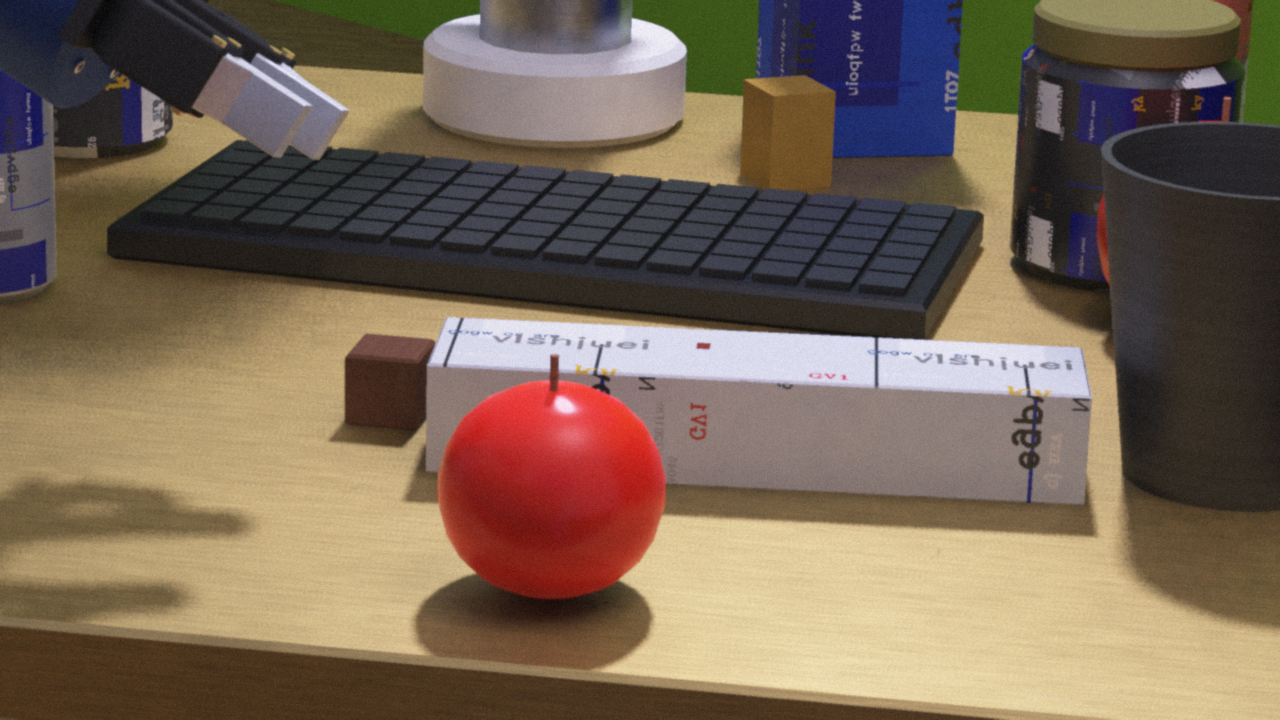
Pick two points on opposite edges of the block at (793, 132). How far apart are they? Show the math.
Real size ≈ 3.7 cm
Opposite edges: (742, 130), (833, 134)
Size in the image = √((833 − 742)² + (134 − 130)²) = 91 px
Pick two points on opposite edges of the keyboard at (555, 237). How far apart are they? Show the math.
Real size ≈ 29.9 cm
Opposite edges: (149, 198), (961, 276)
Size in the image = √((961 − 149)² + (276 − 198)²) = 816 px
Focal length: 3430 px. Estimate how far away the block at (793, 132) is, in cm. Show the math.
Distance from the camera = focal length × real size ÷ size in the image = 3430 × 3.7 ÷ 91 = 139.5 cm
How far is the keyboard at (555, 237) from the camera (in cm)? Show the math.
Distance from the camera = focal length × real size ÷ size in the image = 3430 × 29.9 ÷ 816 = 125.7 cm
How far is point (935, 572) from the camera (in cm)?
97.9
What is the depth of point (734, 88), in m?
4.634
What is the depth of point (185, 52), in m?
0.976
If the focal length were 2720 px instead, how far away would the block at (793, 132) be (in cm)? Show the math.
Distance from the camera = focal length × real size ÷ size in the image = 2720 × 3.7 ÷ 91 = 110.6 cm
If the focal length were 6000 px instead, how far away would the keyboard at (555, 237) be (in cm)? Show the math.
Distance from the camera = focal length × real size ÷ size in the image = 6000 × 29.9 ÷ 816 = 219.9 cm
